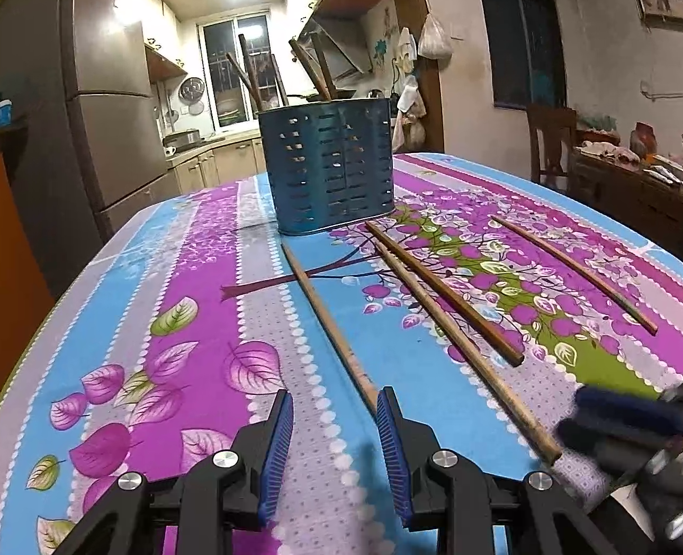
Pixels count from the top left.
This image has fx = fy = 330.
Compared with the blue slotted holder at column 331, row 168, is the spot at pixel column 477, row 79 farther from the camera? yes
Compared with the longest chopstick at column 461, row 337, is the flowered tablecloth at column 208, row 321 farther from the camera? yes
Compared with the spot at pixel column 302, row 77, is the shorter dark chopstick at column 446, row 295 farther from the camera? no
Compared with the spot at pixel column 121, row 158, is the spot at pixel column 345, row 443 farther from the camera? no
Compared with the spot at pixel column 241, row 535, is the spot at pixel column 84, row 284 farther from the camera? yes
